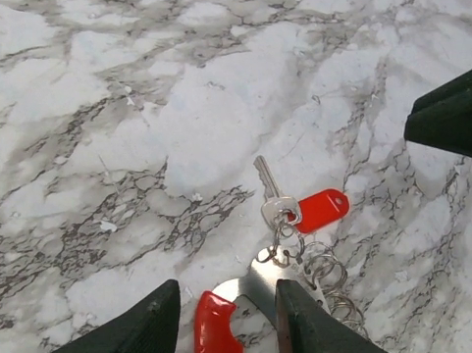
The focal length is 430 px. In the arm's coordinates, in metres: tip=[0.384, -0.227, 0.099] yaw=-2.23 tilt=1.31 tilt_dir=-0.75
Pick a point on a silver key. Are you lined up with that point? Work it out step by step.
Silver key: pixel (280, 205)
Where the gripper would land if lowered vertically: (177, 335)
Offset right in the image: about 0.060 m
Offset up in the image: about 0.084 m
Image right, in the arm's axes = (cos(yaw), sin(yaw)) = (cos(-2.23), sin(-2.23)) = (-0.612, -0.790)
Image up, in the arm's axes = (-sin(yaw), cos(yaw)) = (0.790, -0.612)
Move = offset right * image right + offset up * image up = 0.060 * (-0.612, -0.790) + 0.084 * (0.790, -0.612) = (0.030, -0.099) m
Target = tip + move = (0.384, -0.227) + (0.030, -0.099) = (0.414, -0.326) m
Distance to move = sqrt(0.030^2 + (-0.099)^2) = 0.103 m
Lined up (within 0.02 m)? 0.103 >= 0.02, so no
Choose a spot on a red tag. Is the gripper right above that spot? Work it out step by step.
Red tag: pixel (326, 206)
Where the gripper would land if lowered vertically: (177, 335)
Offset right in the image: about 0.093 m
Offset up in the image: about 0.090 m
Image right, in the arm's axes = (cos(yaw), sin(yaw)) = (cos(-2.23), sin(-2.23)) = (-0.612, -0.790)
Image up, in the arm's axes = (-sin(yaw), cos(yaw)) = (0.790, -0.612)
Move = offset right * image right + offset up * image up = 0.093 * (-0.612, -0.790) + 0.090 * (0.790, -0.612) = (0.014, -0.129) m
Target = tip + move = (0.384, -0.227) + (0.014, -0.129) = (0.398, -0.356) m
Distance to move = sqrt(0.014^2 + (-0.129)^2) = 0.130 m
Lined up (within 0.02 m)? 0.130 >= 0.02, so no
